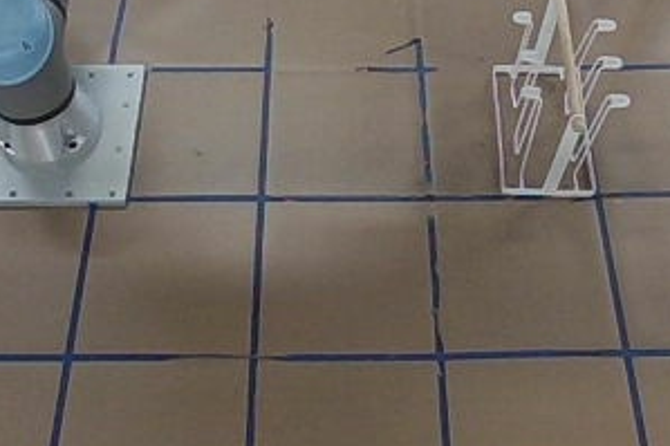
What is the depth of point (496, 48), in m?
1.31
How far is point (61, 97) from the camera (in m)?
1.12
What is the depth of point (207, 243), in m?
1.15
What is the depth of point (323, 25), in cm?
134.3
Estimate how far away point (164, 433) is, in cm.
101.4
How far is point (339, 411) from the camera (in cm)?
102.8
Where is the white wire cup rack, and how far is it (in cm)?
(552, 110), 123.7 cm
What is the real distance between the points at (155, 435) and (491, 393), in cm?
41.9
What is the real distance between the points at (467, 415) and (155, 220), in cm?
50.3
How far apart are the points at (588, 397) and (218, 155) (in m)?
0.61
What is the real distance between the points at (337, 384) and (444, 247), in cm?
24.6
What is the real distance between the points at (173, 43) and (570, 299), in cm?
73.3
